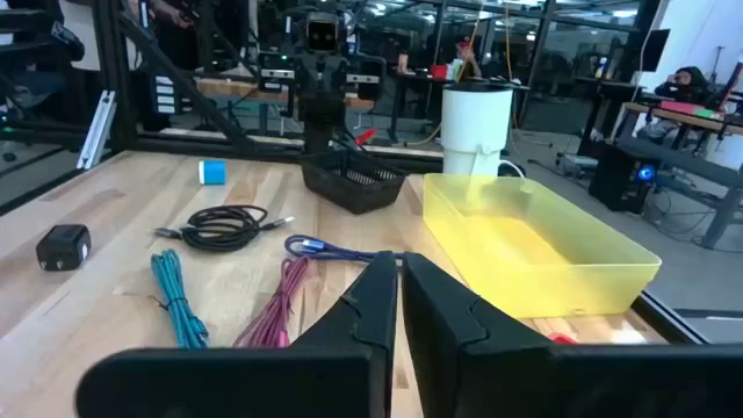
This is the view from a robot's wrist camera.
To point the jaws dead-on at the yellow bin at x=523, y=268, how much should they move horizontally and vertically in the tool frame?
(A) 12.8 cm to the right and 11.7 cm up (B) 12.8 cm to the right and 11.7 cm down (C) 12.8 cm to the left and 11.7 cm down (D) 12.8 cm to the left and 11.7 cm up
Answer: (B)
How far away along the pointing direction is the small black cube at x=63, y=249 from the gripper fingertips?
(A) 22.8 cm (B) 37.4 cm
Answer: (A)
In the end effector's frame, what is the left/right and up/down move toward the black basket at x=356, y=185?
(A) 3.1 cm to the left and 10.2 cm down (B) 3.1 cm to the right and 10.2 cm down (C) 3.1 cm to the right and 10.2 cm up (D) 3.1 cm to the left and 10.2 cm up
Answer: (A)
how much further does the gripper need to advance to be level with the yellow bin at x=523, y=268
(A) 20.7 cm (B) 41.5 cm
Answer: (A)
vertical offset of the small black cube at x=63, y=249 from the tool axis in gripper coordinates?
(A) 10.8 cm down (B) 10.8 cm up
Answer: (A)
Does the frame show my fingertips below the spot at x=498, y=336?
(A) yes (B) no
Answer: (B)
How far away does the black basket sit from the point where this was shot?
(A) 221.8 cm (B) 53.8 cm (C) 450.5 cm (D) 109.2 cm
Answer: (B)
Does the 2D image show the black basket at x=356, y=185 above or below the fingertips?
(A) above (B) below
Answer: (A)
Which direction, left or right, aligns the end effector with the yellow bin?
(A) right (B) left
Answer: (A)
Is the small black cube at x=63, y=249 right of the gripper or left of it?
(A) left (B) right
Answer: (A)
